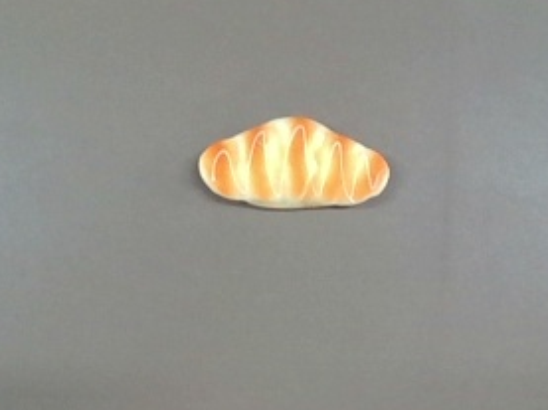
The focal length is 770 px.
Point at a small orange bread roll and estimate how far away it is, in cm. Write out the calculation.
Pixel: (293, 165)
Endpoints: (198, 163), (388, 163)
Apparent size = 388 - 198 = 190 px
Real size ≈ 13.3 cm
Distance from the camera = focal length * real size / apparent size = 770 * 13.3 / 190 = 53.9 cm
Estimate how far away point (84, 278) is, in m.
0.560
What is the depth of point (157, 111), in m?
0.553
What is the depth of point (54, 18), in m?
0.549
